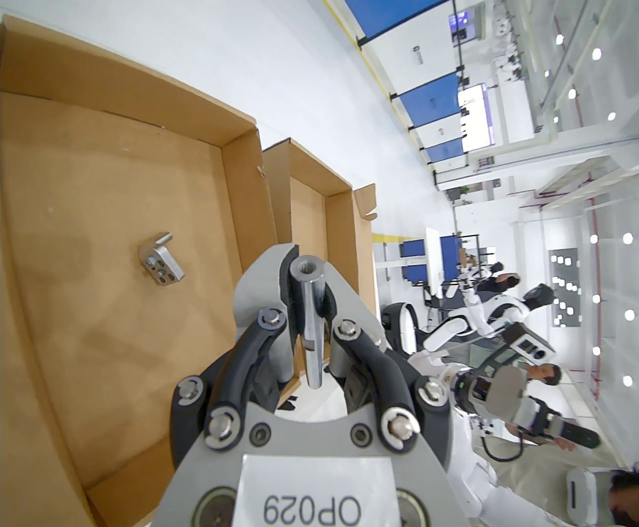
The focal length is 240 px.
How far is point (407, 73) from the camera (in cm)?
334.1
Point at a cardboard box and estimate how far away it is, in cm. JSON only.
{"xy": [116, 154], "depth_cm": 20.1}
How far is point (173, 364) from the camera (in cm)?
22.9
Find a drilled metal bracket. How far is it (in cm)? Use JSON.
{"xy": [156, 258], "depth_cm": 21.0}
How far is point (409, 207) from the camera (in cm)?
424.4
